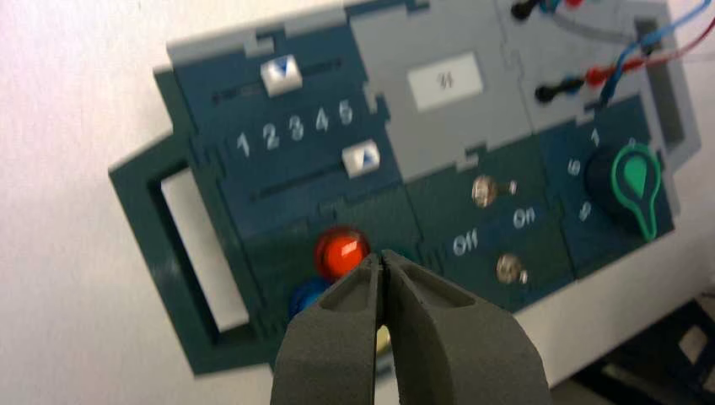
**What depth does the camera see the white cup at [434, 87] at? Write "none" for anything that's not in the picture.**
none

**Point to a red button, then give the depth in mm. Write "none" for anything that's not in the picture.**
[341, 251], 207 millimetres

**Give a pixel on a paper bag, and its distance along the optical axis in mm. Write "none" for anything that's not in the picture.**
none

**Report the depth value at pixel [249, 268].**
203 millimetres

